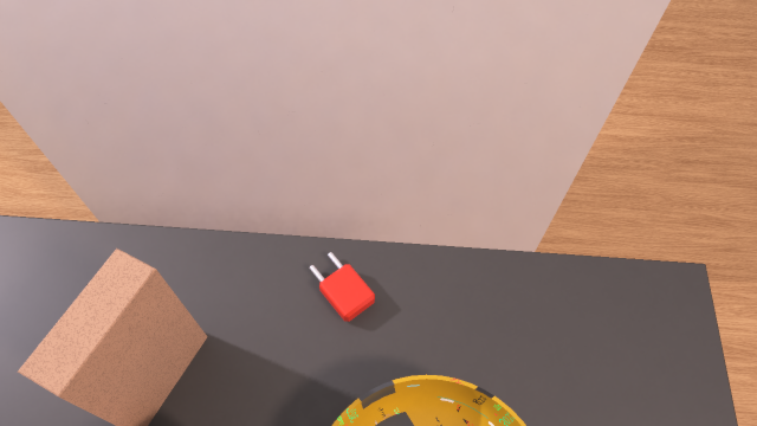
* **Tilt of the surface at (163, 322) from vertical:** 0°
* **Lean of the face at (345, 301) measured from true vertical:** 89°
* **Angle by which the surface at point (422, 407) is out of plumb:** 44°
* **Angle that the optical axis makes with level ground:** 61°
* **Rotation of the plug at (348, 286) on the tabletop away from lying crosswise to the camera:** 51°
